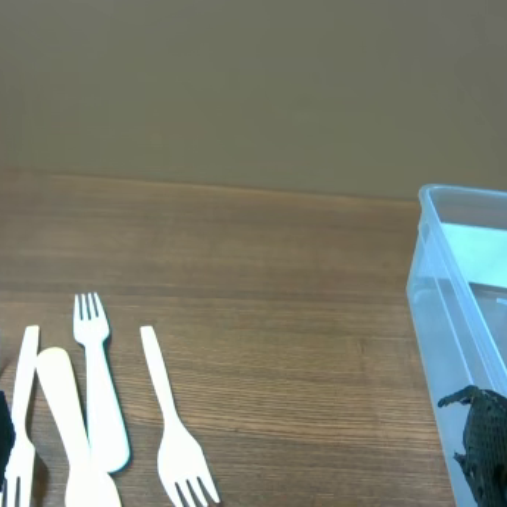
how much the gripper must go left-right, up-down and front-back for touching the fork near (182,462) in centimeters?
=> Reaching the fork near (182,462) means the fingers travel 3.2 centimeters left, 15.8 centimeters down and 11.7 centimeters forward.
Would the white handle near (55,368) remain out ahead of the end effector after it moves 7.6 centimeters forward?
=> Yep
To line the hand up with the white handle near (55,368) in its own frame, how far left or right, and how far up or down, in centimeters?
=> To center the white handle near (55,368) on the tool axis, the gripper moves 12.5 centimeters left and 14.5 centimeters down.
